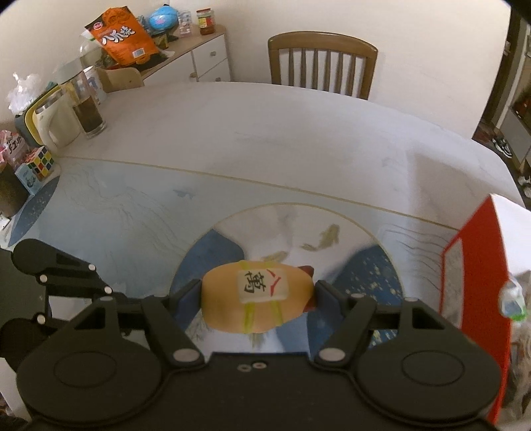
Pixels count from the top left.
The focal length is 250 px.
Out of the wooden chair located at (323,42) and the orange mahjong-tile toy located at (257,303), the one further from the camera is the wooden chair.
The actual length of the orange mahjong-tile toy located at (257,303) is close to 2.4 in.
